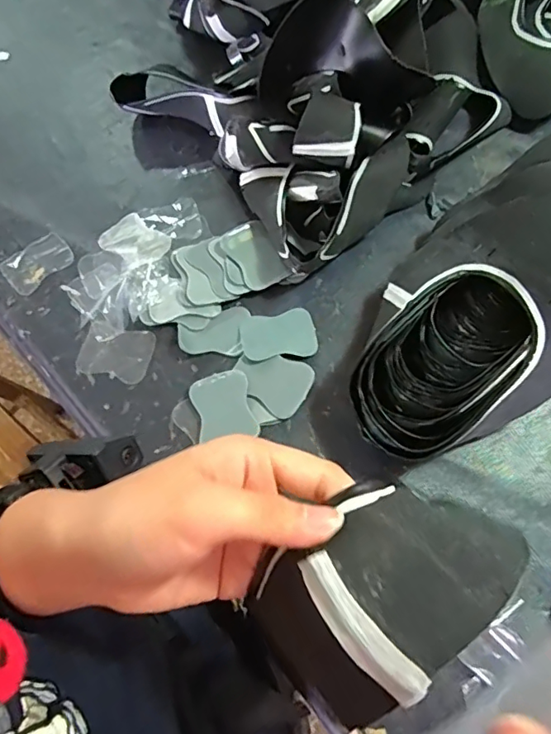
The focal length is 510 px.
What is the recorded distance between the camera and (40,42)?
747 mm

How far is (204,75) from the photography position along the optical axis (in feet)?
2.309

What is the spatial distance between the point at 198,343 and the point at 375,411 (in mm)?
197

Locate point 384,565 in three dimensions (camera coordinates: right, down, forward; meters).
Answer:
(0.040, 0.072, 0.192)

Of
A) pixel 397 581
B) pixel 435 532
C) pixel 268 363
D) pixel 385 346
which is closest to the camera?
pixel 397 581

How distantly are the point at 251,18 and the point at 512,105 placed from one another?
330mm

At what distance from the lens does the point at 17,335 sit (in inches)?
22.13

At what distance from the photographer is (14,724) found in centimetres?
21.7

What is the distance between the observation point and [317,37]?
489 millimetres

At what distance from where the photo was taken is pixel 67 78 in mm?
683

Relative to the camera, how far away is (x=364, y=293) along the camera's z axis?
0.551 meters

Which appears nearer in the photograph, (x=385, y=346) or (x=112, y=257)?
(x=385, y=346)

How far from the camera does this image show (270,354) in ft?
1.710

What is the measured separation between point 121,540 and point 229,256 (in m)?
0.400

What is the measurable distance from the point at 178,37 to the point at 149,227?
0.332 m

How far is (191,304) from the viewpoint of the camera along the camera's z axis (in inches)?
21.23

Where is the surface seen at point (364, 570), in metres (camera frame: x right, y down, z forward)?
(0.033, 0.074, 0.191)

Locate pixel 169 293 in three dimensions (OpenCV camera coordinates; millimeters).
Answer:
(-116, -81, 555)

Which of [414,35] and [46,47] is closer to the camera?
[414,35]

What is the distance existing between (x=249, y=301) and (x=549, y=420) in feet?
1.069

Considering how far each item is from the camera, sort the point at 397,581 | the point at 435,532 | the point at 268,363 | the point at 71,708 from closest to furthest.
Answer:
the point at 397,581 < the point at 435,532 < the point at 71,708 < the point at 268,363

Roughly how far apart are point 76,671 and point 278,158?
49.1cm

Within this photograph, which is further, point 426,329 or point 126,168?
point 126,168
